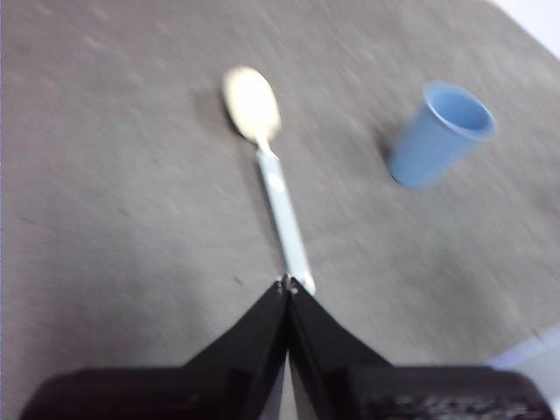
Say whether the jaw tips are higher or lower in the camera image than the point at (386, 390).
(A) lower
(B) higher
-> B
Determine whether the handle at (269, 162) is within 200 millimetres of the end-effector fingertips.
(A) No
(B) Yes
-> A
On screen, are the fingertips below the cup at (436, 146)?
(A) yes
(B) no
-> A
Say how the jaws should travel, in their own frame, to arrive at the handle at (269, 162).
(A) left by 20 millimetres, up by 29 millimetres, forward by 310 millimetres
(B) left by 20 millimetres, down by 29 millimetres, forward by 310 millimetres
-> B
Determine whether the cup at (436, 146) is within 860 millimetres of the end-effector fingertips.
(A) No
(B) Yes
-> B
